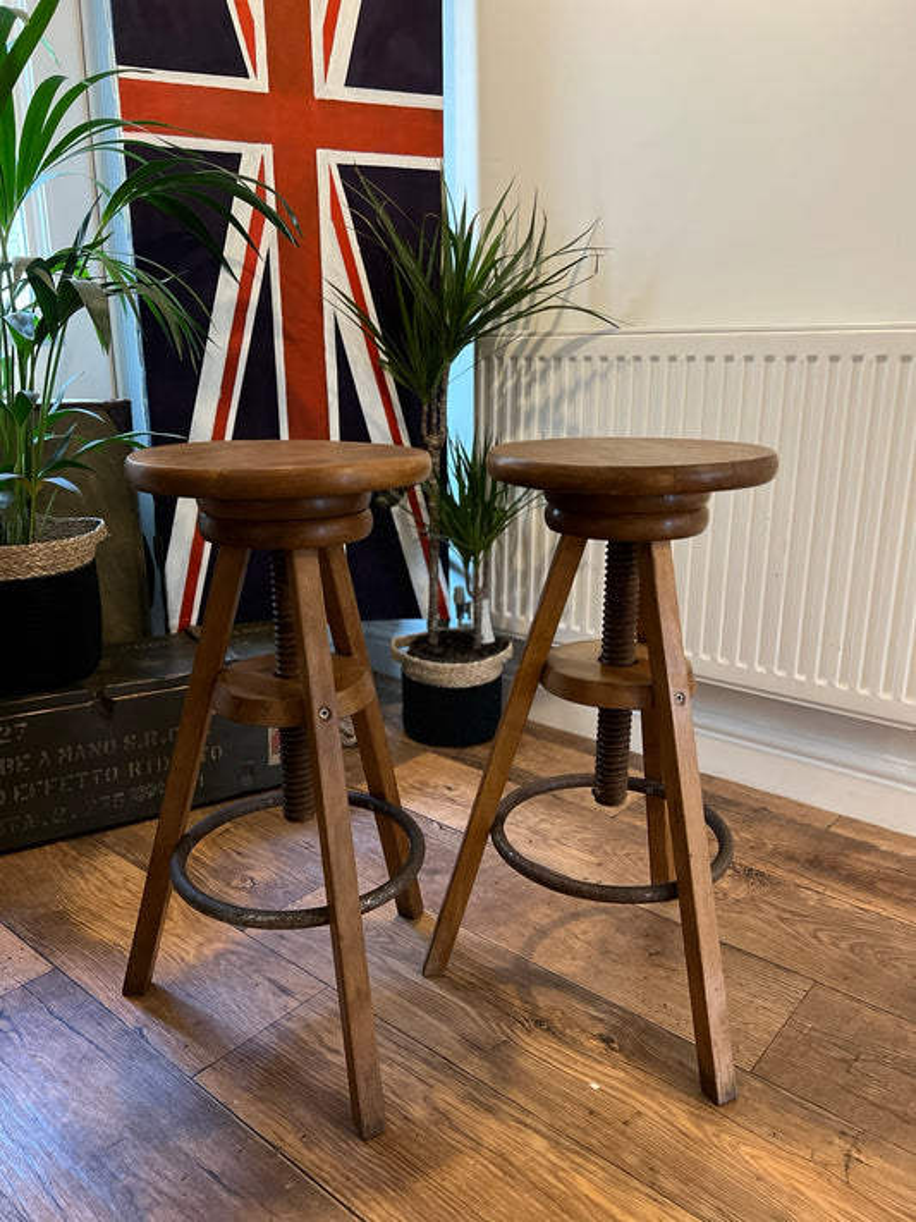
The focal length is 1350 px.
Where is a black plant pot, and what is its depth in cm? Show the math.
Location: (451, 695)
Opposite edges: (401, 684), (500, 708)
Apparent size = √((500 − 401)² + (708 − 684)²) = 102 px
Physical size ≈ 17.1 cm
Distance = focal length × physical size ÷ apparent size = 1350 × 17.1 ÷ 102 = 226.3 cm
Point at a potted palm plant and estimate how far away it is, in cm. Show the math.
Location: (418, 356)
Opposite edges: (449, 743), (464, 201)
Apparent size = √((464 − 449)² + (743 − 201)²) = 542 px
Physical size ≈ 88.2 cm
Distance = focal length × physical size ÷ apparent size = 1350 × 88.2 ÷ 542 = 219.7 cm
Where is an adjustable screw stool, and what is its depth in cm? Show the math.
Location: (289, 695)
Opposite edges: (274, 442), (361, 1133)
Apparent size = √((361 − 274)² + (1133 − 442)²) = 696 px
Physical size ≈ 71.2 cm
Distance = focal length × physical size ÷ apparent size = 1350 × 71.2 ÷ 696 = 138.1 cm
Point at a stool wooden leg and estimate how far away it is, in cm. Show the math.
Location: (335, 844)
Opposite edges: (305, 550), (372, 1133)
Apparent size = √((372 − 305)² + (1133 − 550)²) = 587 px
Physical size ≈ 59.5 cm
Distance = focal length × physical size ÷ apparent size = 1350 × 59.5 ÷ 587 = 136.8 cm
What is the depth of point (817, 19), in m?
1.851
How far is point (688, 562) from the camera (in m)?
2.083
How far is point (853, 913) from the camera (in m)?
1.737
